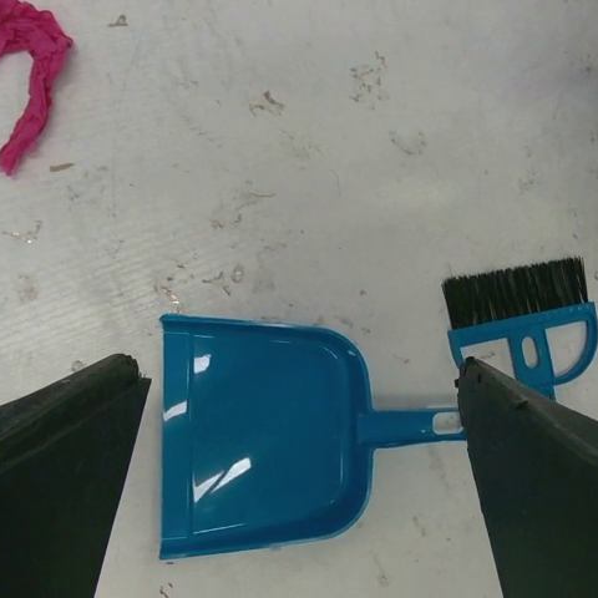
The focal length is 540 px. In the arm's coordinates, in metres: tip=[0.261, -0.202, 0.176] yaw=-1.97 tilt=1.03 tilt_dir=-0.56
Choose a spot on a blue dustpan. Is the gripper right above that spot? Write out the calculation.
Blue dustpan: at (273, 432)
Where the gripper would land: (235, 370)
Offset right in the picture ≈ 0.022 m
Offset up in the picture ≈ -0.035 m
Picture right, in the arm's axes = (cos(yaw), sin(yaw)) = (cos(-1.97), sin(-1.97)) = (-0.389, -0.921)
Picture up, in the arm's axes = (-sin(yaw), cos(yaw)) = (0.921, -0.389)
Move = offset right × picture right + offset up × picture up = 0.022 × (-0.389, -0.921) + (-0.035) × (0.921, -0.389) = (-0.041, -0.007) m
Target = tip + move = (0.261, -0.202) + (-0.041, -0.007) = (0.220, -0.209) m
Distance to move = √((-0.041)² + (-0.007)²) = 0.042 m
Lined up (within 0.02 m)? 0.042 ≥ 0.02, so no
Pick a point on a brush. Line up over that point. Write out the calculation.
Brush: at (515, 302)
Where the gripper would land: (235, 370)
Offset right in the picture ≈ 0.180 m
Offset up in the picture ≈ 0.046 m
Picture right, in the arm's axes = (cos(yaw), sin(yaw)) = (cos(-1.97), sin(-1.97)) = (-0.389, -0.921)
Picture up, in the arm's axes = (-sin(yaw), cos(yaw)) = (0.921, -0.389)
Move = offset right × picture right + offset up × picture up = 0.180 × (-0.389, -0.921) + 0.046 × (0.921, -0.389) = (-0.028, -0.184) m
Target = tip + move = (0.261, -0.202) + (-0.028, -0.184) = (0.233, -0.386) m
Distance to move = √((-0.028)² + (-0.184)²) = 0.186 m
Lined up before the move (within 0.02 m)? 0.186 ≥ 0.02, so no
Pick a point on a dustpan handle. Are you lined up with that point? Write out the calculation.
Dustpan handle: at (390, 429)
Where the gripper would land: (235, 370)
Offset right in the picture ≈ 0.087 m
Offset up in the picture ≈ -0.033 m
Picture right, in the arm's axes = (cos(yaw), sin(yaw)) = (cos(-1.97), sin(-1.97)) = (-0.389, -0.921)
Picture up, in the arm's axes = (-sin(yaw), cos(yaw)) = (0.921, -0.389)
Move = offset right × picture right + offset up × picture up = 0.087 × (-0.389, -0.921) + (-0.033) × (0.921, -0.389) = (-0.064, -0.067) m
Target = tip + move = (0.261, -0.202) + (-0.064, -0.067) = (0.197, -0.269) m
Distance to move = √((-0.064)² + (-0.067)²) = 0.093 m
Lined up (within 0.02 m)? 0.093 ≥ 0.02, so no
